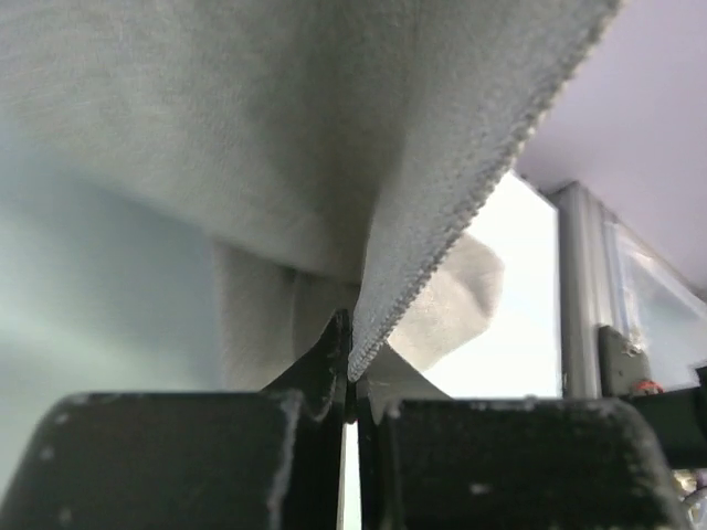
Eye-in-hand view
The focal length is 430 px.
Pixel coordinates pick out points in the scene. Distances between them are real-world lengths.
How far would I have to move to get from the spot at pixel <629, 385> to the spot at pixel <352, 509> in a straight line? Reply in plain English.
It's about 394 millimetres.
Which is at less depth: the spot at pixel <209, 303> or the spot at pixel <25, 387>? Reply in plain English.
Pretty sure it's the spot at pixel <25, 387>.
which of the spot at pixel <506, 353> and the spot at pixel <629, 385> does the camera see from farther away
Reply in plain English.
It's the spot at pixel <629, 385>.
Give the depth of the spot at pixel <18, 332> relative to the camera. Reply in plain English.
It's 175 millimetres away.
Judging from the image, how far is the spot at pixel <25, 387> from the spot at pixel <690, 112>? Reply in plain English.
About 607 millimetres.
